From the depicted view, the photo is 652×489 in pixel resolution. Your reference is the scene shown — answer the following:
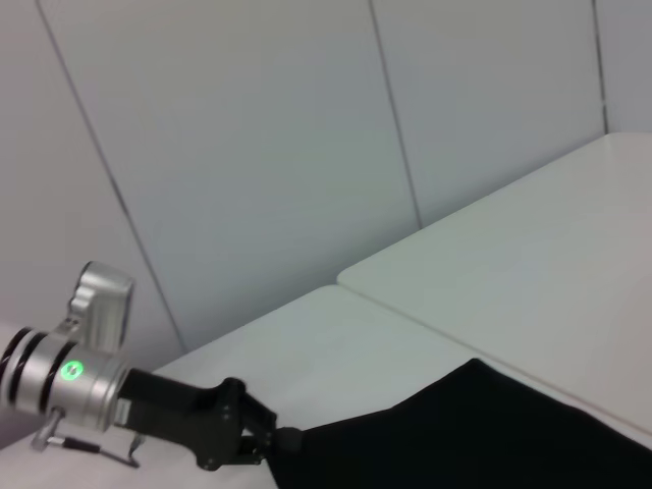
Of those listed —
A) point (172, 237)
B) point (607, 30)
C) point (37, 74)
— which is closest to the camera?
point (37, 74)

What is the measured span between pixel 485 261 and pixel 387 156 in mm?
225

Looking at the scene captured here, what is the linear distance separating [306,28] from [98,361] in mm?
504

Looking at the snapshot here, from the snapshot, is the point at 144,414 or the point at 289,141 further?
the point at 289,141

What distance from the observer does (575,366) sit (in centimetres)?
53.5

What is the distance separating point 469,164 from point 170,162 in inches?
17.69

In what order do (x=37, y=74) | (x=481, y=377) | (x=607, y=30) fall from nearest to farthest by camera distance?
(x=481, y=377), (x=37, y=74), (x=607, y=30)

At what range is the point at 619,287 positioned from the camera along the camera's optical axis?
2.046 feet

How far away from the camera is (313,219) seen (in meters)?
0.869

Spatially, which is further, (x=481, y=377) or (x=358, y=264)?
(x=358, y=264)

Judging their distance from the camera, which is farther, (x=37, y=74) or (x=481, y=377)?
(x=37, y=74)

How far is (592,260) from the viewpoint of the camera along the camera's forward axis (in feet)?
2.255

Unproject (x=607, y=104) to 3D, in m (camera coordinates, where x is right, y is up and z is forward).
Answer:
(0.445, 0.230, 1.005)

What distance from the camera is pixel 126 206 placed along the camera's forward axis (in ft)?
2.506

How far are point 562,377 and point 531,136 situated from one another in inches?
21.69

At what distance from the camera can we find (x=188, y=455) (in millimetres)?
576

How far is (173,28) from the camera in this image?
727mm

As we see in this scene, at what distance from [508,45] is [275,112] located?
37.1 centimetres

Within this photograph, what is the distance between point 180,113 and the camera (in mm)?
757

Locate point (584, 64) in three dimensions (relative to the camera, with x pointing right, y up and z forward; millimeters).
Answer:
(395, 286, 976)

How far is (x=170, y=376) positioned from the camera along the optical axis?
72.4 cm

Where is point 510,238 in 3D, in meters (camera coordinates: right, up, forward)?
(0.229, 0.010, 0.794)

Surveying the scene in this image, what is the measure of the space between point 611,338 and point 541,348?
6.0cm
